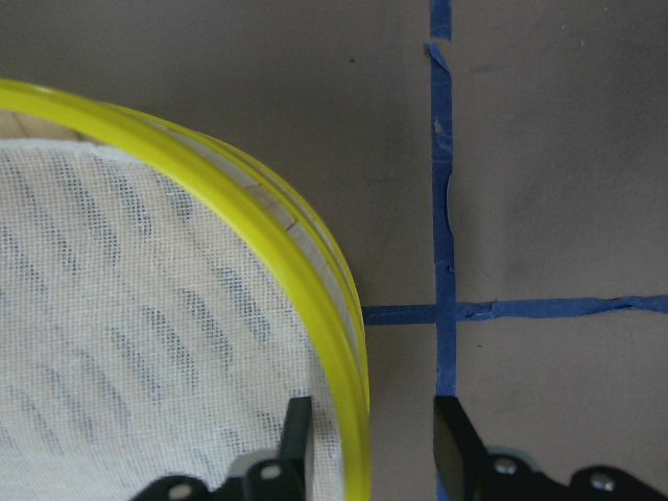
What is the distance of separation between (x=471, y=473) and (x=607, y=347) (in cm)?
17.0

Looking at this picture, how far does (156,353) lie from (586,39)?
0.233 meters

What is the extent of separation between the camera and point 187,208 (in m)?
0.152

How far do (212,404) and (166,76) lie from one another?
0.157 metres

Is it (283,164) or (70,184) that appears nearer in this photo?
(70,184)

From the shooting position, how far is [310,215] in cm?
20.0

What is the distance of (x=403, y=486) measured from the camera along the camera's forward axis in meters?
0.261

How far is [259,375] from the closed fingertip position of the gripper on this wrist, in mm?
42

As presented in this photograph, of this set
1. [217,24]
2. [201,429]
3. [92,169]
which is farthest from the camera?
[217,24]

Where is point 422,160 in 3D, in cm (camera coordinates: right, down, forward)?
(4.0, -4.3, 23.7)

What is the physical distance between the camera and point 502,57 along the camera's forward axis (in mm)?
230

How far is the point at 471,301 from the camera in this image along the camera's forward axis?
0.808 feet

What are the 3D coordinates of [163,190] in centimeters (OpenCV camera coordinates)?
(-5.5, -1.8, 15.0)

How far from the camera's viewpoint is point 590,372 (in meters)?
0.250

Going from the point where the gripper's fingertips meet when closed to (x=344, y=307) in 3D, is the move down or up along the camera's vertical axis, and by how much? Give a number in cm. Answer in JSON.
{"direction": "up", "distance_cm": 4.2}

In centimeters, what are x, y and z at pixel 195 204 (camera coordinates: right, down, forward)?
(-4.5, -1.4, 15.1)

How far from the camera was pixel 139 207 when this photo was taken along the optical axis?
6.03 inches

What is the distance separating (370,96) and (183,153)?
0.439 feet

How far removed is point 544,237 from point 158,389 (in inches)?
7.44

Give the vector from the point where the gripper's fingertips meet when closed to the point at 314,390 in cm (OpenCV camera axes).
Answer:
(-1.9, -1.2, 0.1)

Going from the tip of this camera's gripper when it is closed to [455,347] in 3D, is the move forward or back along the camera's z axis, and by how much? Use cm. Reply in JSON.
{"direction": "forward", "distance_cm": 9.0}

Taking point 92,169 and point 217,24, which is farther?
point 217,24

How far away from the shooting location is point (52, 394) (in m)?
0.167

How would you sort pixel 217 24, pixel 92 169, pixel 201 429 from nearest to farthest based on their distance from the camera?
1. pixel 92 169
2. pixel 201 429
3. pixel 217 24

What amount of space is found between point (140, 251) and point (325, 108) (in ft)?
0.389

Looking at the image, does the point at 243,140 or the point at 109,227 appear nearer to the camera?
the point at 109,227

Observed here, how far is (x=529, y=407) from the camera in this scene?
253 millimetres
